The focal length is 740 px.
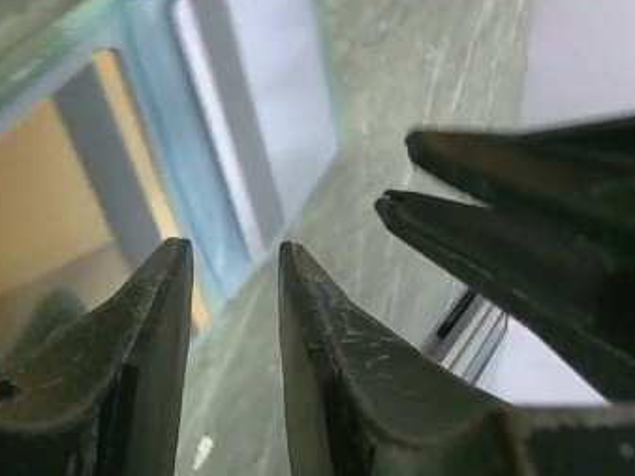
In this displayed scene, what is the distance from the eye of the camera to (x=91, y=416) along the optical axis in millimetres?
64

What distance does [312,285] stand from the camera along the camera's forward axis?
0.115 metres

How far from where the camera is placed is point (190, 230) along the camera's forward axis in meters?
0.186

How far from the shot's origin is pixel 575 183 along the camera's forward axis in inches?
6.21

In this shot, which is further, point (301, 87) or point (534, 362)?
point (534, 362)

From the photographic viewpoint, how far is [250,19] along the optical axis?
0.622 feet

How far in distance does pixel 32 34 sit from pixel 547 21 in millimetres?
534

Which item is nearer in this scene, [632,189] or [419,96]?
[632,189]

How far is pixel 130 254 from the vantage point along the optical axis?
0.539 feet

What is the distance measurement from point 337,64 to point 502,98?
0.278 metres

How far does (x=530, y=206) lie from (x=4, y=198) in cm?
10.5

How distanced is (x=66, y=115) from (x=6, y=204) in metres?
0.021

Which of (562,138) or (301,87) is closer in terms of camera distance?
(562,138)

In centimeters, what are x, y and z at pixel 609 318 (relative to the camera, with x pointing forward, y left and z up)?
(15.4, -5.7, -1.6)

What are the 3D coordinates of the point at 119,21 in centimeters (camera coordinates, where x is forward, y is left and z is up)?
(14.5, 4.1, 4.4)

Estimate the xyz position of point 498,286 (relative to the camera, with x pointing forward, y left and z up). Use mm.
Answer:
(163, -38, -10)

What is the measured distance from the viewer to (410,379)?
0.272 ft

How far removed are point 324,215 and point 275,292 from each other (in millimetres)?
40

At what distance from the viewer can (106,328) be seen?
0.311 ft

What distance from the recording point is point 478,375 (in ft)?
2.054

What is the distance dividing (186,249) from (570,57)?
52.3 cm

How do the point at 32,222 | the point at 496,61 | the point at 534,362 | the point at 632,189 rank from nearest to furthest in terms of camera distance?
the point at 32,222, the point at 632,189, the point at 496,61, the point at 534,362

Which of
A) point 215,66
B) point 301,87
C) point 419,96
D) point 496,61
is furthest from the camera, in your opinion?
point 496,61
